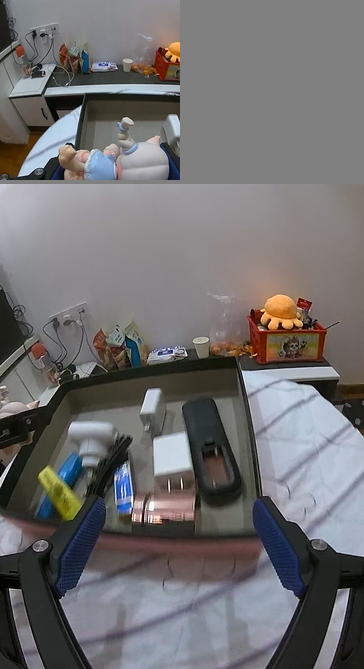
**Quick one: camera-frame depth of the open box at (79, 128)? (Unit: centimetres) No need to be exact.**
19 cm.

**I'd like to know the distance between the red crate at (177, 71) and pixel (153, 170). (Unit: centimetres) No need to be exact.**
98 cm.

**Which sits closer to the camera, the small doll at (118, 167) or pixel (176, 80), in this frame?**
The small doll at (118, 167).

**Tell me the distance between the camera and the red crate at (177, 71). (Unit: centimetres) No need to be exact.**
82 cm.

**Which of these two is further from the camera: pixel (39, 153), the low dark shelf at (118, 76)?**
The low dark shelf at (118, 76).

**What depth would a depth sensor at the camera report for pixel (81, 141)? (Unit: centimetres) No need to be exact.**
19 cm.

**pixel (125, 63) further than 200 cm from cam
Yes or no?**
No.

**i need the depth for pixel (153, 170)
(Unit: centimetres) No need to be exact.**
7 cm.

